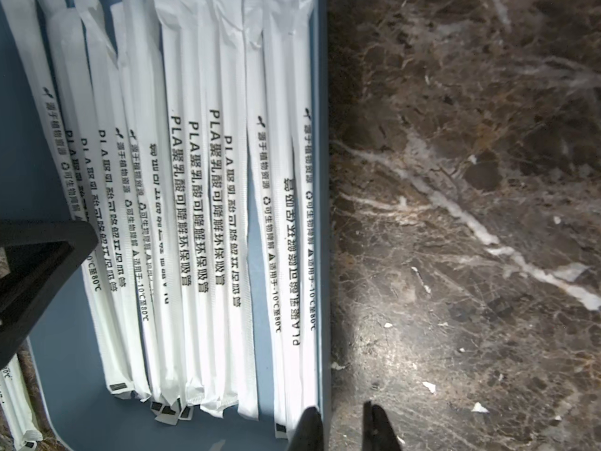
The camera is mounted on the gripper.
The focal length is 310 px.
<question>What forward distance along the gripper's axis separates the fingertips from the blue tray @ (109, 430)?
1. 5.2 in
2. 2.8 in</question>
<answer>2</answer>
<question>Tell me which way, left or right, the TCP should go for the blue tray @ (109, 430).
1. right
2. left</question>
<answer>2</answer>
